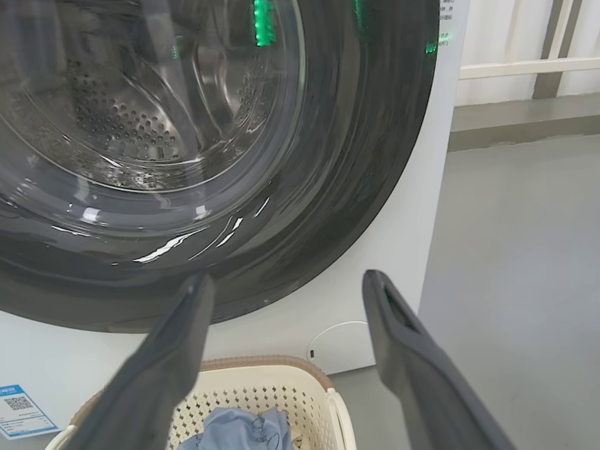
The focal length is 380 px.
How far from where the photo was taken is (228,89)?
0.334 m

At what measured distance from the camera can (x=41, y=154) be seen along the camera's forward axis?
0.326 meters

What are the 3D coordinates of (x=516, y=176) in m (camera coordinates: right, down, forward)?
(0.614, -0.138, 1.068)

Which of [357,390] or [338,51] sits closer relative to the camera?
[338,51]

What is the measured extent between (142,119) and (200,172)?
70 mm

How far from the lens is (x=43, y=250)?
12.89 inches

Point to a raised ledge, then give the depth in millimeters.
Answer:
[570, 119], 1271 millimeters

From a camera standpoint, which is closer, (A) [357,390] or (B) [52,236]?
(B) [52,236]

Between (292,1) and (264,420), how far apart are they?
39.7 centimetres

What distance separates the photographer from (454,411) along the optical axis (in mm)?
63

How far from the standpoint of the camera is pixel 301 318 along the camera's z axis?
18.33 inches

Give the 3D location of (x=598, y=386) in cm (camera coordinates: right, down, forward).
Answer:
(42.3, 23.0, 52.7)

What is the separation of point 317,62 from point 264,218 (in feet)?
0.465

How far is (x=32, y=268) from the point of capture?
32.6 centimetres

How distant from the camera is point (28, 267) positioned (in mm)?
325

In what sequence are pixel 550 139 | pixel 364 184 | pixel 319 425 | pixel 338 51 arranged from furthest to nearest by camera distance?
pixel 550 139 > pixel 319 425 > pixel 364 184 > pixel 338 51

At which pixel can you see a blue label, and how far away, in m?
(11, 410), 0.450 m

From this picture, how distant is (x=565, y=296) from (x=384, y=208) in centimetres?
49.9

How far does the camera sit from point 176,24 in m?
0.299
